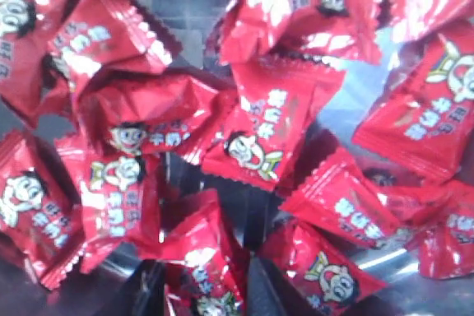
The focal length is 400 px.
Operator: Give the horizontal offset in the image from the fingertips to the red candy at pixel [324, 276]. Report lengths in centimetres. No need to be exact. Return JSON. Count right as positive.
Robot: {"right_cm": 4}
